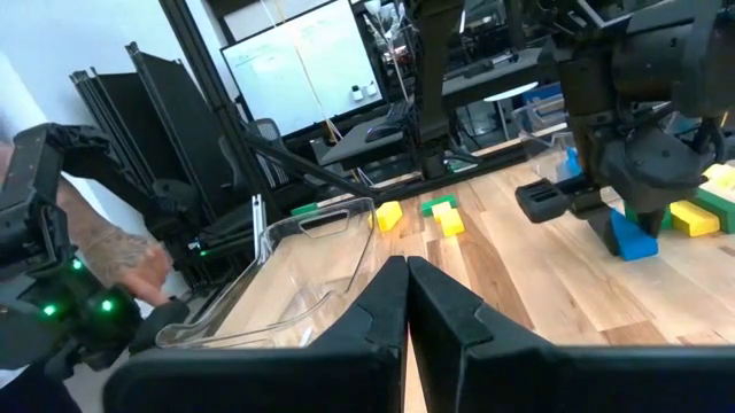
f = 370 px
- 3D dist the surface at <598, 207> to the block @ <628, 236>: 1.8 inches.
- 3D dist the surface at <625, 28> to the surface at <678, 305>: 8.6 inches.
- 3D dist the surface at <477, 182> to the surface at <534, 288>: 14.4 inches.
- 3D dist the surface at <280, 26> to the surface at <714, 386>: 123.0 inches.
